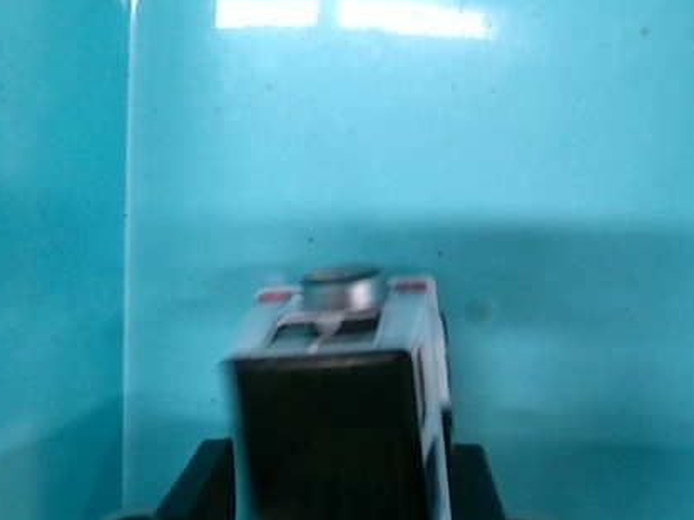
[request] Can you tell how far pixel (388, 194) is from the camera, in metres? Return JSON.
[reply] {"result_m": 0.19}
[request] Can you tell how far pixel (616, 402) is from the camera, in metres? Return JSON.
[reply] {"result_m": 0.19}
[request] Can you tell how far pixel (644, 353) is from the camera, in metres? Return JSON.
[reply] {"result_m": 0.19}
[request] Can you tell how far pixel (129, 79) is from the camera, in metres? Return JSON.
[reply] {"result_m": 0.19}
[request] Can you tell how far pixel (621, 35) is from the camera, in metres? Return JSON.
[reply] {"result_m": 0.18}
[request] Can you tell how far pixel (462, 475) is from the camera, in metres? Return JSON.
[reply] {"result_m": 0.14}
